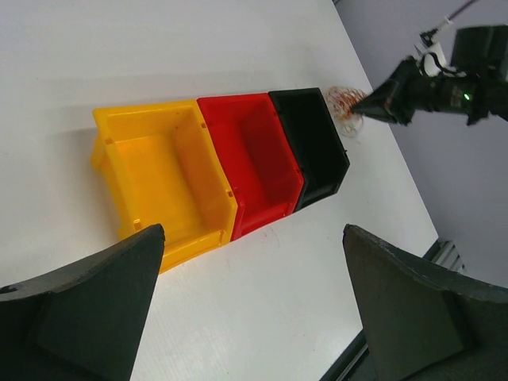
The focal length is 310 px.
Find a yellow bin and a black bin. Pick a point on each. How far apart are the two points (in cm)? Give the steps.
Yellow bin: pixel (155, 158), depth ≈ 40.3 cm
Black bin: pixel (305, 119), depth ≈ 54.3 cm
Difference in the image plane ≈ 23.2 cm
Depth difference = 54.3 − 40.3 = 14.0 cm
Distance = √(difference in the image plane² + depth difference²) = √(23.2² + 14.0²) = 27.1 cm
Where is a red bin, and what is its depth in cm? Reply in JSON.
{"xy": [259, 166], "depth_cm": 48.8}
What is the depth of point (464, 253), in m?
0.81
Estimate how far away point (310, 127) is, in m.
0.54
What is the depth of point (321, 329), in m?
0.50
